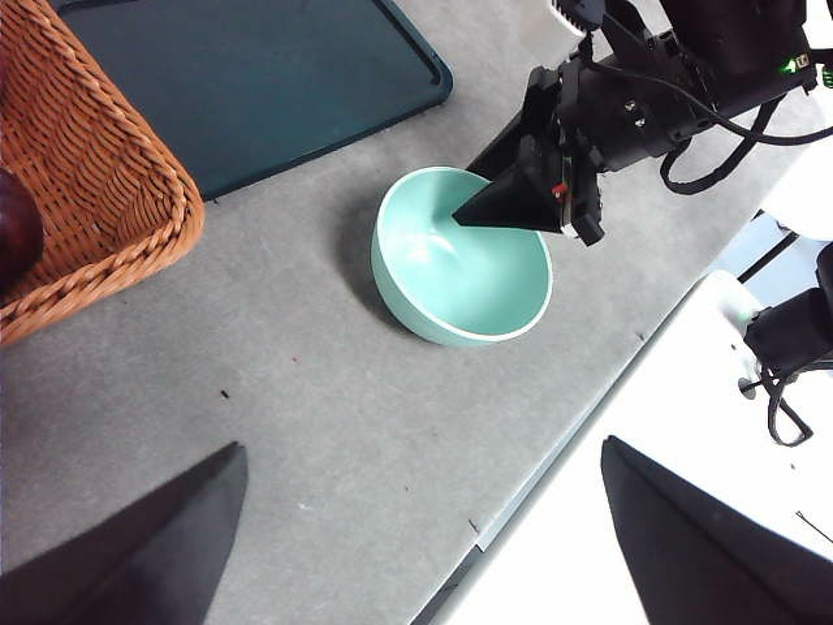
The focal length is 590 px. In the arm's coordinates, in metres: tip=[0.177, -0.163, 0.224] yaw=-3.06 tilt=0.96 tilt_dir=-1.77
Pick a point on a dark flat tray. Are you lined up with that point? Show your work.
Dark flat tray: at (260, 78)
Going straight down, the gripper lands at: (272, 583)
Error right in the picture ≈ -0.054 m
Error up in the picture ≈ 0.316 m
Picture right, in the arm's axes = (cos(yaw), sin(yaw)) = (cos(-3.06), sin(-3.06)) = (-0.997, -0.082)
Picture up, in the arm's axes = (-sin(yaw), cos(yaw)) = (0.082, -0.997)
Move = error right × picture right + error up × picture up = -0.054 × (-0.997, -0.082) + 0.316 × (0.082, -0.997) = (0.080, -0.311) m
Goal = tip + move = (0.177, -0.163) + (0.080, -0.311) = (0.257, -0.474) m
Length of the move = √(0.080² + (-0.311)²) = 0.321 m
Lined up (within 0.02 m)? 0.321 ≥ 0.02, so no
